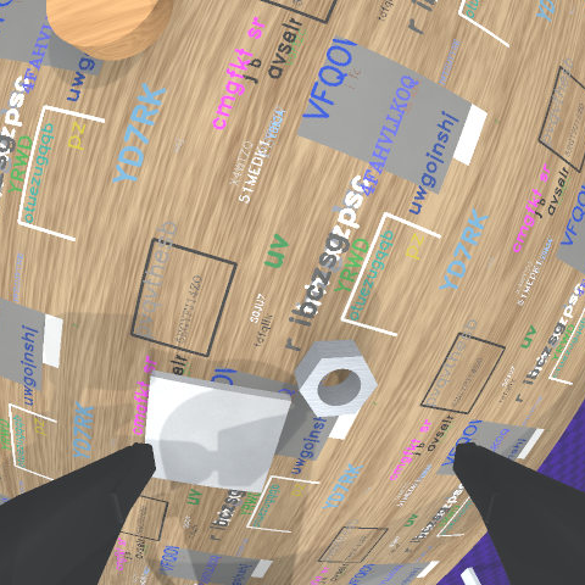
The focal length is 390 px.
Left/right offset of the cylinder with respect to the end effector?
Close to 6.8 centimetres left.

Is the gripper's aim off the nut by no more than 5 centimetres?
yep

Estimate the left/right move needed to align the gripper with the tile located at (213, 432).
It's 4.5 centimetres left.

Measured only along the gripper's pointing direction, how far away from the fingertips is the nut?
The nut: 8.8 centimetres.

